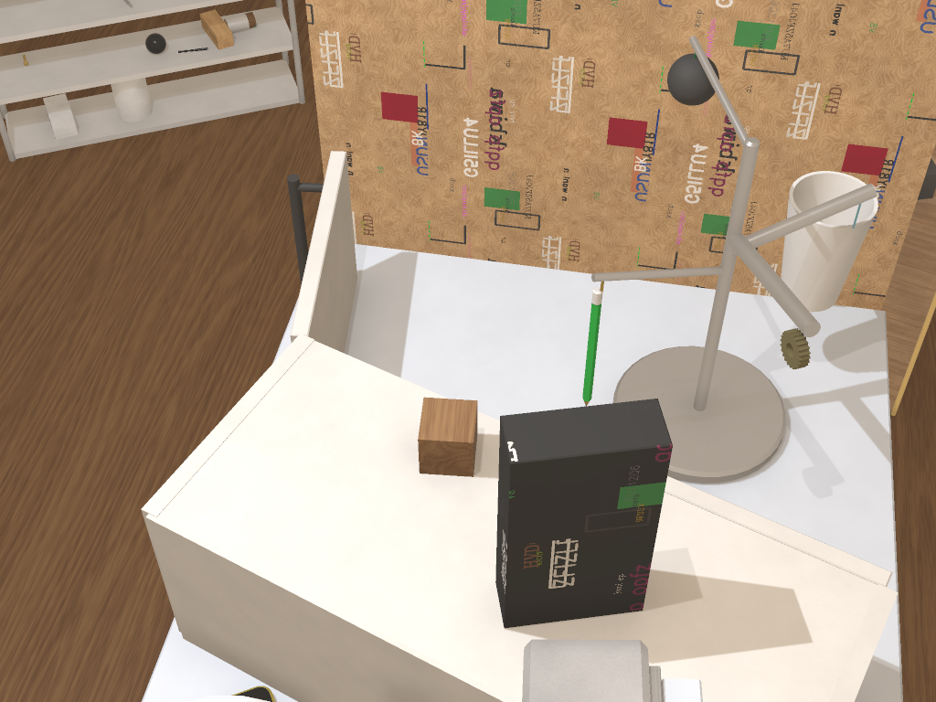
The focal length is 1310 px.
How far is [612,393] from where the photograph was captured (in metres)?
1.18

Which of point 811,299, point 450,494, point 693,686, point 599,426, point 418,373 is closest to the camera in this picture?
point 693,686

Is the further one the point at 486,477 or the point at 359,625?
the point at 486,477

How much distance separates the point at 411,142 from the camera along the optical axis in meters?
1.28

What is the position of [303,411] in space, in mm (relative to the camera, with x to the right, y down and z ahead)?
(-120, 44, 952)

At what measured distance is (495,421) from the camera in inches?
37.22

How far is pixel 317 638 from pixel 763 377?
499 mm

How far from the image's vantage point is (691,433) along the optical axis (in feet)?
3.69

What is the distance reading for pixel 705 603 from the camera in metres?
0.84

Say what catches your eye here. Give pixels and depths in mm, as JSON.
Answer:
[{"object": "ball", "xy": [690, 80], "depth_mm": 994}, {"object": "cup", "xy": [824, 245], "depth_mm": 1049}]

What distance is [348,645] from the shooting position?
2.811 feet

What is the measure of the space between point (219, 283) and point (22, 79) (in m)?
0.65

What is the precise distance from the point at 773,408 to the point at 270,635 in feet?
1.61

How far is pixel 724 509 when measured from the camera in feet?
2.93

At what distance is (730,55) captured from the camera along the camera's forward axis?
1145mm

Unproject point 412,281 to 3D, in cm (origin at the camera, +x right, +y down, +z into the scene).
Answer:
(-5.4, -6.8, 127.4)

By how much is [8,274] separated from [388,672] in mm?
1879
